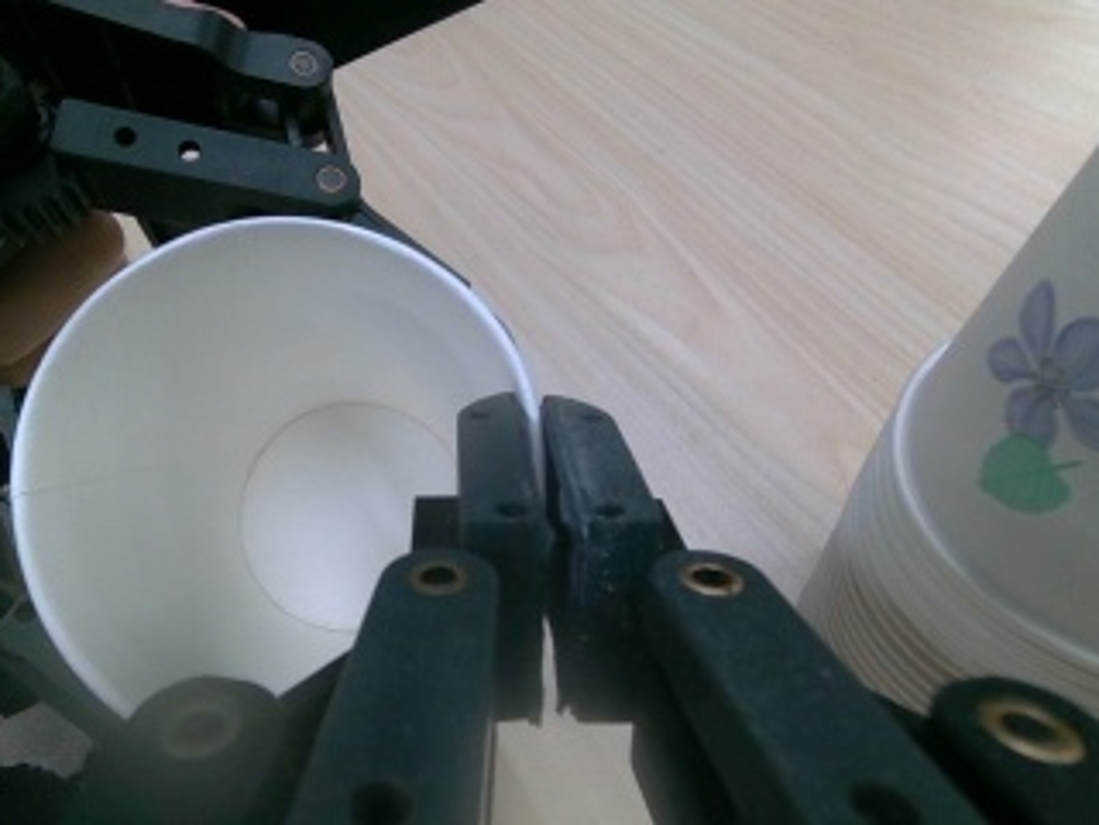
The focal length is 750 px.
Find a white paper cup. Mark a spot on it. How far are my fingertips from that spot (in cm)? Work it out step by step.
Where the fingertips would meet: at (521, 455), depth ≈ 11.2 cm
White paper cup: at (259, 379), depth ≈ 11.9 cm
Forward = object depth - fingertip depth = 11.9 - 11.2 = 0.7 cm
Right of the fingertips ≈ -4.1 cm
Down from the fingertips ≈ -1.2 cm
Distance = sqrt(forward^2 + right^2 + down^2) = sqrt(0.7^2 + (-4.1)^2 + (-1.2)^2) = 4.3 cm
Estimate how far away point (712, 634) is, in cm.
6.1
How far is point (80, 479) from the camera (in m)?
0.092
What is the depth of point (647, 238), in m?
0.315
